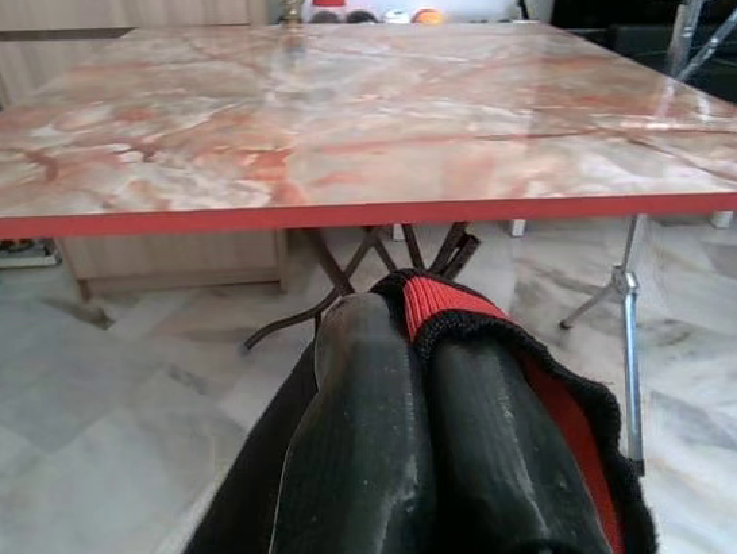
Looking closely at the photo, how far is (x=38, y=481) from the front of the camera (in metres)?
1.010

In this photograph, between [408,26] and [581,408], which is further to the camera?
[408,26]

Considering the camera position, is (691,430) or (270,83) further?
(691,430)

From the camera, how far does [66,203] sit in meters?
0.421

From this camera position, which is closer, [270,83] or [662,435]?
[270,83]

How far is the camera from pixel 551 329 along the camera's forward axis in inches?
54.88

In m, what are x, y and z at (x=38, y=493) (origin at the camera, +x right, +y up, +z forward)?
(-0.601, -0.395, 0.991)

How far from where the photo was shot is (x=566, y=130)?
54.7 centimetres

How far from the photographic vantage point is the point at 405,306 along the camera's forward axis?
84 millimetres

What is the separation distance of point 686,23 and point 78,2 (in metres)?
1.084

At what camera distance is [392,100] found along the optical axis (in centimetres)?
64.0

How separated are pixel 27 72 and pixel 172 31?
1.149ft

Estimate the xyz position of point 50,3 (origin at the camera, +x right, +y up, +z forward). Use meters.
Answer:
(-0.617, 0.530, 1.069)

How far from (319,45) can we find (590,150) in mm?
577

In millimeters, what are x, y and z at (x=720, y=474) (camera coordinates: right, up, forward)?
(671, -378, 1034)

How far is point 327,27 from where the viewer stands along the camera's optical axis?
1.055 meters

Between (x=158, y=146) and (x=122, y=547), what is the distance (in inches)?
28.52

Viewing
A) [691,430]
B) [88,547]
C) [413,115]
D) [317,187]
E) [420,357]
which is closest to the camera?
[420,357]

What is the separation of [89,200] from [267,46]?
592mm

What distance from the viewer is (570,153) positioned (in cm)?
49.8

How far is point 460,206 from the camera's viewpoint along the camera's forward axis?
0.417 metres

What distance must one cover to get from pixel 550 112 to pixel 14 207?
51.8 centimetres

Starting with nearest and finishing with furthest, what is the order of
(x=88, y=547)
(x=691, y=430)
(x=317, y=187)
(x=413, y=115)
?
(x=317, y=187), (x=413, y=115), (x=88, y=547), (x=691, y=430)
